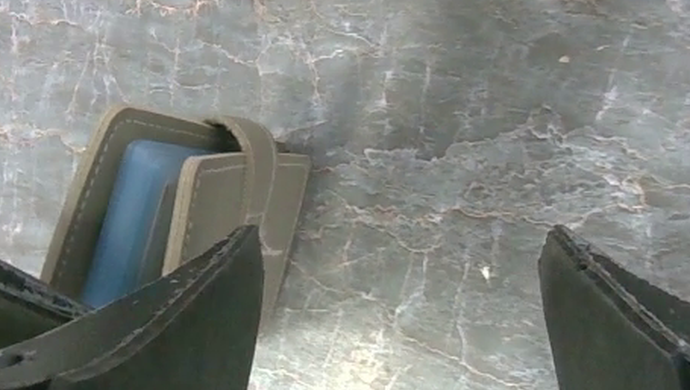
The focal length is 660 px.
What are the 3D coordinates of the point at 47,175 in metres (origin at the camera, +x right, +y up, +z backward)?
(-0.133, 0.009, -0.309)

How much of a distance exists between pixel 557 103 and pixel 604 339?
12.5cm

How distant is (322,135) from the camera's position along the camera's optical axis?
24.8 centimetres

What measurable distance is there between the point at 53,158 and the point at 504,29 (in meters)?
0.209

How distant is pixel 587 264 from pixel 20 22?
302 mm

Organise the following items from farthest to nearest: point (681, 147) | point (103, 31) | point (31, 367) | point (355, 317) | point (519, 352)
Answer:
point (103, 31)
point (355, 317)
point (519, 352)
point (681, 147)
point (31, 367)

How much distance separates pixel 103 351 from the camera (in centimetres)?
8.4

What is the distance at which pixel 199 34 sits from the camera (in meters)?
0.274

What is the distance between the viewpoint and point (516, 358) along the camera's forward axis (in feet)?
0.700

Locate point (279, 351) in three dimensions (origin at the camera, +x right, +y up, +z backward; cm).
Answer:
(-2.4, -5.8, -25.3)

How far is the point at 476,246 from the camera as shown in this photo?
22.0 centimetres

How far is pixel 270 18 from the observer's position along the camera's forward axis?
0.260 m

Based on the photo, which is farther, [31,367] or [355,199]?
[355,199]

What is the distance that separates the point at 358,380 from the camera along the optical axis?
23.8 cm

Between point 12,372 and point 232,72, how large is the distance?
204 millimetres

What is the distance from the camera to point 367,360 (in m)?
0.237

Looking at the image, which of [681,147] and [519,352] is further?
[519,352]

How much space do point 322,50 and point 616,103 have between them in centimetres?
10.9

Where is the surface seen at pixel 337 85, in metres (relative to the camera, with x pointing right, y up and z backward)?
(-0.002, 0.041, -0.246)

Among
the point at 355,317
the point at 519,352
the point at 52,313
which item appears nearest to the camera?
the point at 52,313

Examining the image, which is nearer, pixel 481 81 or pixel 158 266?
pixel 158 266

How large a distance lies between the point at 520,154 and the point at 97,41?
196 mm

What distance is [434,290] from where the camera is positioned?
226 millimetres
